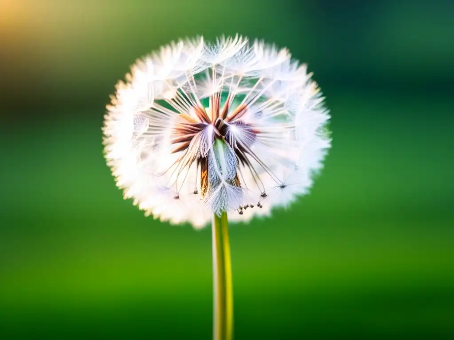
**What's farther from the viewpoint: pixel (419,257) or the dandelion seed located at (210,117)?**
Pixel (419,257)

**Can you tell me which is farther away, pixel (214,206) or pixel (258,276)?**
Pixel (258,276)

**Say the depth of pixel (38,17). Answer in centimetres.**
About 16.3 cm

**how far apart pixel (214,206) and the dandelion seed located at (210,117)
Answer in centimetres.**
About 1.7 cm

